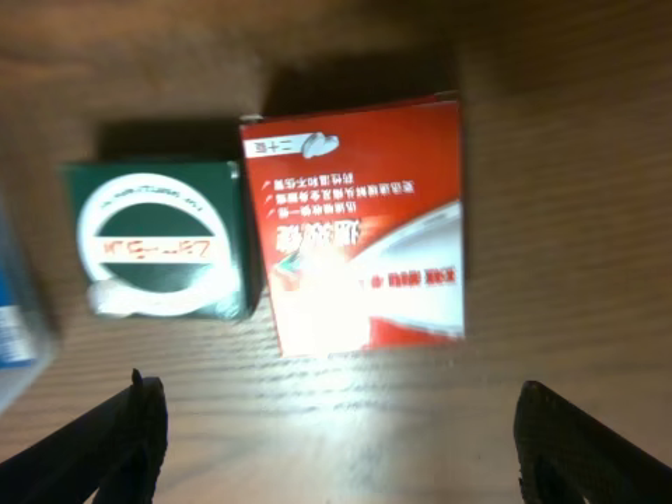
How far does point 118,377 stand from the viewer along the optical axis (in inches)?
8.62

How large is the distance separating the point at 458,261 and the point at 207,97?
111 millimetres

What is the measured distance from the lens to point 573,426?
77 mm

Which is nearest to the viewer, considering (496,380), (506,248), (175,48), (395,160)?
(395,160)

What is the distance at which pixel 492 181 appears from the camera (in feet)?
0.585

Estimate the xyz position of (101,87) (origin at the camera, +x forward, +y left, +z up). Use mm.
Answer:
(173, 90, 63)

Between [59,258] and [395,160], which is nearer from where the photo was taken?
[395,160]

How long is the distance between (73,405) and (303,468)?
0.119 metres

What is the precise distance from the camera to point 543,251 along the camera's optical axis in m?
0.187

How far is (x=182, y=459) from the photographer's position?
234mm

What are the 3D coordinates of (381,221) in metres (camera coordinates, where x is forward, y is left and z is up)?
(0.154, -0.016, 0.010)

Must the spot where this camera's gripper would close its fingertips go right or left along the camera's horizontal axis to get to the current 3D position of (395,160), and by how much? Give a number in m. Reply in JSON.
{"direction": "right", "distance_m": 0.019}

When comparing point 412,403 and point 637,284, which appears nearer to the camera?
point 637,284

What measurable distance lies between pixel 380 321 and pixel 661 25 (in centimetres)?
14.4

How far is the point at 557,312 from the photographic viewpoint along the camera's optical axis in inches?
7.72

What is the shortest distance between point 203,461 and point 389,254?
0.157m

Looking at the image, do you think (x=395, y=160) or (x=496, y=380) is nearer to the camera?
(x=395, y=160)

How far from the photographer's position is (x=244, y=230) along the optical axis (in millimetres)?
165

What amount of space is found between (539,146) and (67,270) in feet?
0.670

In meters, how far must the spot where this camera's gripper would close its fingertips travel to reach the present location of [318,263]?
0.073

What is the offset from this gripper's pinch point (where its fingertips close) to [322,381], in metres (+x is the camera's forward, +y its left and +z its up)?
(0.119, 0.007, -0.026)

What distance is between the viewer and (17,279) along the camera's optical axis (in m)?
0.195

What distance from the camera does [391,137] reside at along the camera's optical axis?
14.5cm

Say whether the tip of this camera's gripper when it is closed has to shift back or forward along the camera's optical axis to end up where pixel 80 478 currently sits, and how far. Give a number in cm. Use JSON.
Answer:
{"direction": "back", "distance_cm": 3.3}

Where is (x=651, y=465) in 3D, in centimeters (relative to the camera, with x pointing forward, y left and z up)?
(6.6, -4.6, -3.1)

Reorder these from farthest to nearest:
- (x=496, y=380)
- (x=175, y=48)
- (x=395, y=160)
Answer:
1. (x=496, y=380)
2. (x=175, y=48)
3. (x=395, y=160)

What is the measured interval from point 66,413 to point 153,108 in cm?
16.0
